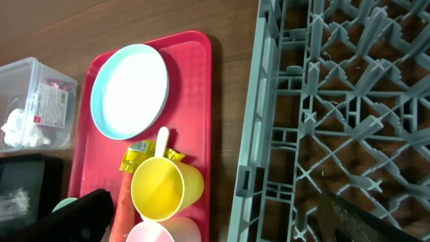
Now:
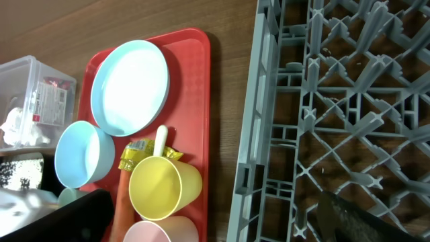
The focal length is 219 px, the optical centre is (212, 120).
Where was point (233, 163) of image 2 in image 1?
[234, 165]
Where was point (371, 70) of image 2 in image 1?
[370, 74]
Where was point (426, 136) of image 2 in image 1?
[425, 139]
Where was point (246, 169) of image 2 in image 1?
[247, 171]
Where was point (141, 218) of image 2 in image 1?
[142, 220]
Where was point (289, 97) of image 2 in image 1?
[289, 100]
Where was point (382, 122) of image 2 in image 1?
[382, 126]
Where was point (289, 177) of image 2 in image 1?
[289, 180]
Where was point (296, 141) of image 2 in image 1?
[296, 144]
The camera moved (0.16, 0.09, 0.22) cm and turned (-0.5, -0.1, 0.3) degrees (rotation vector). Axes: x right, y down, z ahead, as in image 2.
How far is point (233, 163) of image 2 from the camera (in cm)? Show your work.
In image 1: (234, 165)
Lens distortion: small
Corrected for the turn = (234, 165) rotated by (0.5, 0.1, -0.3) degrees = (235, 163)
Shift in x = 235 − 233 = 2 px, too small to triangulate
Estimated depth ≈ 31.6 cm
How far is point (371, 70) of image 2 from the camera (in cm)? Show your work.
In image 1: (370, 74)
Lens distortion: small
Corrected for the turn = (370, 74) rotated by (0.5, 0.1, -0.3) degrees = (371, 71)
Shift in y = 71 − 70 = 1 px, too small to triangulate
Estimated depth ≈ 19.9 cm
